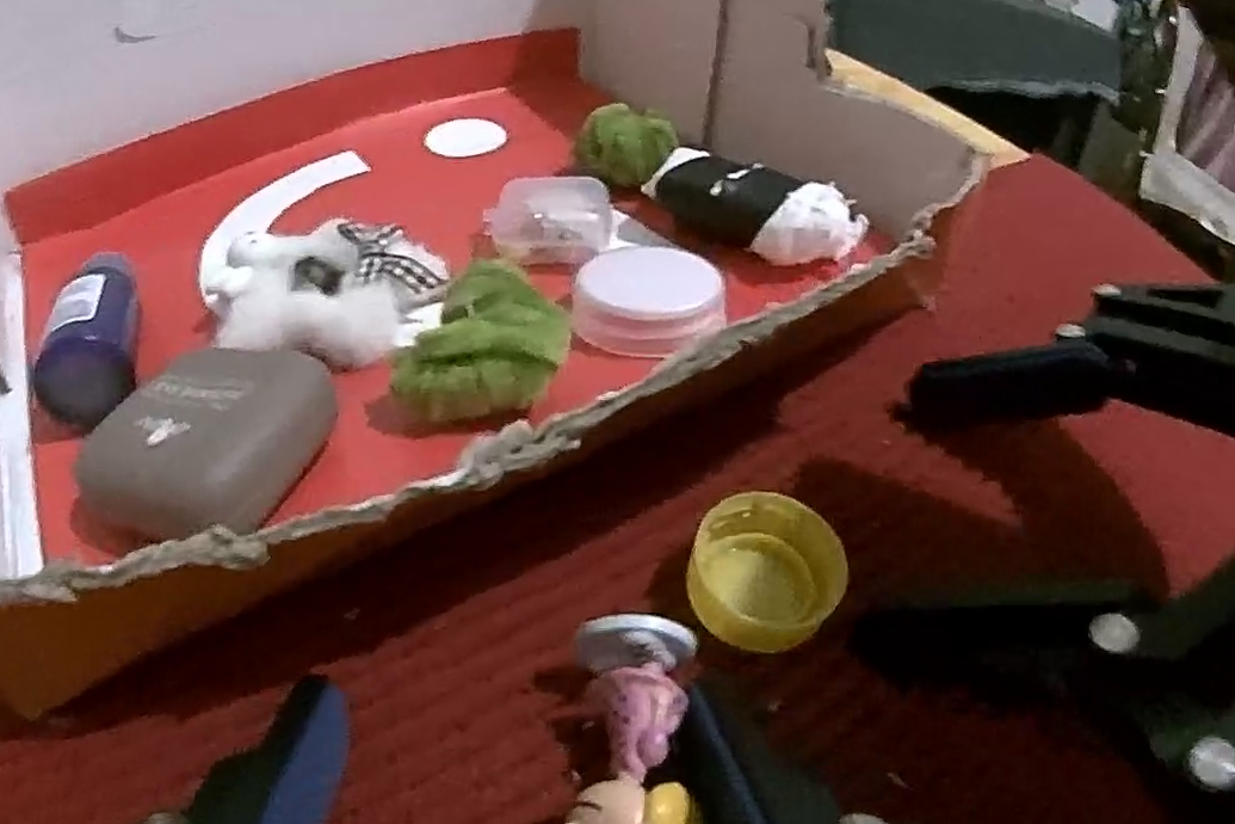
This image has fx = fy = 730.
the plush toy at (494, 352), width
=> Approximately 2.5 cm
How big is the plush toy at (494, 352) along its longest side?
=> Approximately 3.6 cm
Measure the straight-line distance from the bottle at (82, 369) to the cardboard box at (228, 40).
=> Approximately 15.8 cm
